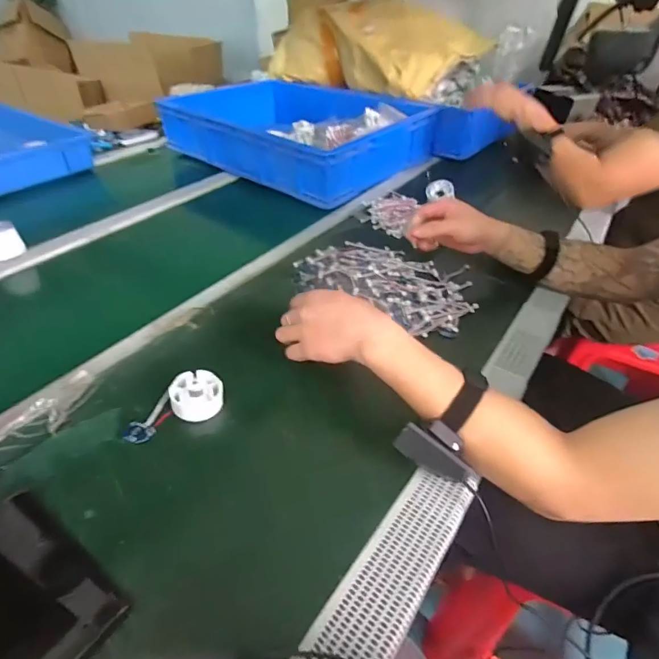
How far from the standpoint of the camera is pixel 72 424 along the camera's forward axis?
44.8cm

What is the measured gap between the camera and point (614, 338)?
3.158 ft

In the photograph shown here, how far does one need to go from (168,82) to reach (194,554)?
2245 millimetres

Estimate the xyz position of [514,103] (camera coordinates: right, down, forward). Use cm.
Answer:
(35.7, -43.5, 82.1)

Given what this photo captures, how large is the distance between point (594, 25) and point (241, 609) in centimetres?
132.0

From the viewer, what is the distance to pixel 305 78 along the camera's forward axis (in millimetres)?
1256

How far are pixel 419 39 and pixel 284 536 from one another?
1.147 m

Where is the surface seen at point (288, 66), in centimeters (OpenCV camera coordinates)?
(-12.3, -78.2, 126.9)

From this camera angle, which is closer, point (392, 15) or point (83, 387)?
point (83, 387)

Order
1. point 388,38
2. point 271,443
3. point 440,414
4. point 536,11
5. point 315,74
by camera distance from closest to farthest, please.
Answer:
point 440,414
point 271,443
point 388,38
point 315,74
point 536,11

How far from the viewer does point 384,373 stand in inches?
16.78

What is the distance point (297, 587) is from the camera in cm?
49.7

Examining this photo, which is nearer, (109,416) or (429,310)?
(109,416)

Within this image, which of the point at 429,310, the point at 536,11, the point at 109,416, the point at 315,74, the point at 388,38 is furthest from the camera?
the point at 536,11

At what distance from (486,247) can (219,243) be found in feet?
2.398

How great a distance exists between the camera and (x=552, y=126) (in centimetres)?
79.0

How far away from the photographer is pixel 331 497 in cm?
54.6

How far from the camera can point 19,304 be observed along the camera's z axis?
2.509ft

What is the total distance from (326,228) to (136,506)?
0.558 meters

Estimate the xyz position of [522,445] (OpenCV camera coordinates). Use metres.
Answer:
(0.172, 0.104, 0.379)

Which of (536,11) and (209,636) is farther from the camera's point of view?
(536,11)

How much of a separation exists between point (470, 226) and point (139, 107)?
1.140 meters

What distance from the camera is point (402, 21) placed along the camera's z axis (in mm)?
1086
